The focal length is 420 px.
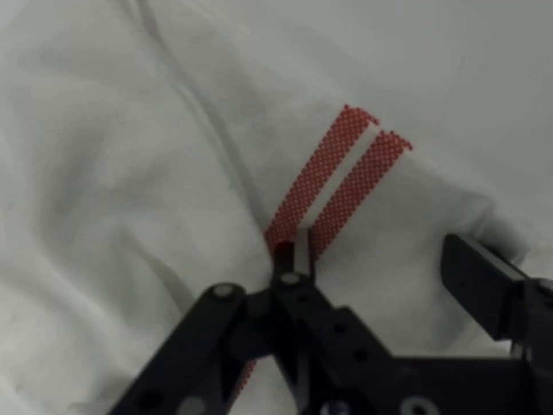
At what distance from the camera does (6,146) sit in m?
0.163

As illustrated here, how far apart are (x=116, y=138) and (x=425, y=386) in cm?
13.3

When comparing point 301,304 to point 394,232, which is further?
point 394,232

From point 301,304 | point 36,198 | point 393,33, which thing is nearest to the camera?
point 301,304

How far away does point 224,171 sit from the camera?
6.15 inches

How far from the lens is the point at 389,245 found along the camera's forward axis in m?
0.158

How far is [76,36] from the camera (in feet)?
0.491

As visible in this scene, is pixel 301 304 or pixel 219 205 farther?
pixel 219 205

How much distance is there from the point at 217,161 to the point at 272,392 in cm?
9.6

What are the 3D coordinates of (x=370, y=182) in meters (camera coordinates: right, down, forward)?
(0.034, -0.009, 0.152)

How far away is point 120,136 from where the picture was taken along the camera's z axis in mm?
159

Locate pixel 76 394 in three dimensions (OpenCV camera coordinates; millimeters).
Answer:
(-83, 78, 183)

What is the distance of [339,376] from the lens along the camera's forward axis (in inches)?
3.06

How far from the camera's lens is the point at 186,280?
168mm

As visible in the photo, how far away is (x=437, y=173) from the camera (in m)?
0.147

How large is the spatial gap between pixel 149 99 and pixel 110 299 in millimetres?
79

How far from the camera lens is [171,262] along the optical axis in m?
0.168

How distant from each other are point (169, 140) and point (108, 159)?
2.5 centimetres

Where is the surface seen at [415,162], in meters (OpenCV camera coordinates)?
(0.049, -0.016, 0.147)

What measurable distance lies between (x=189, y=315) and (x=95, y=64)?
98 mm

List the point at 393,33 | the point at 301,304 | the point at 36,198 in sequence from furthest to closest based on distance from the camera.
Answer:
the point at 36,198, the point at 393,33, the point at 301,304

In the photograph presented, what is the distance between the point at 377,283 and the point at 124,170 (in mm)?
105
